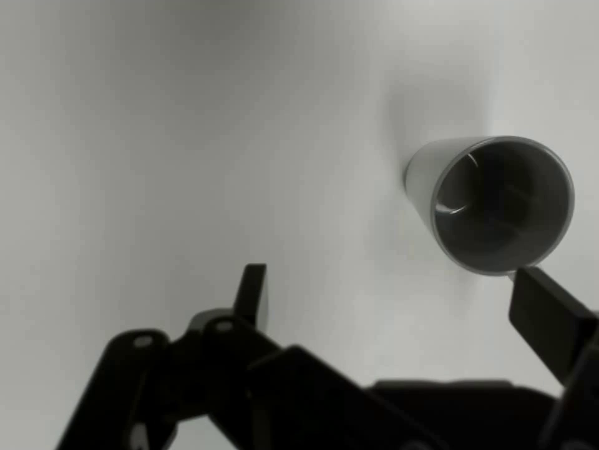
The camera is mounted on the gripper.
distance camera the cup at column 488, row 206 ~36.2 cm
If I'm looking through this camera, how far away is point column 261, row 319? ~13.9 cm
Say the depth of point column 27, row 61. ~37.3 cm
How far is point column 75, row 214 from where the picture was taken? ~40.3 cm
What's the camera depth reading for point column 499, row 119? ~37.0 cm
